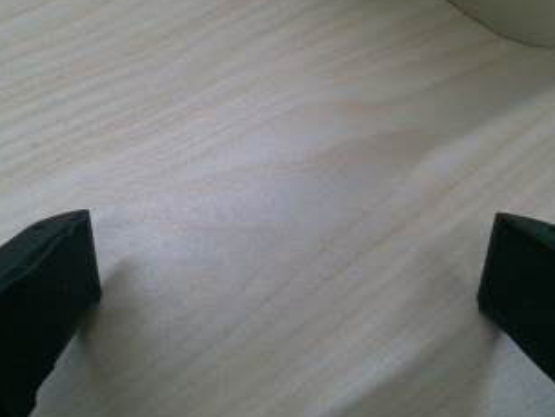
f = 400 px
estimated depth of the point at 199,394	0.088 metres
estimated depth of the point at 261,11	0.141 metres
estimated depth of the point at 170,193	0.108 metres
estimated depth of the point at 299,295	0.098 metres
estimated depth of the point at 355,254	0.103 metres
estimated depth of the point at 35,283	0.063 metres
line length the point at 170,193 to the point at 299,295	0.044 metres
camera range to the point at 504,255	0.082 metres
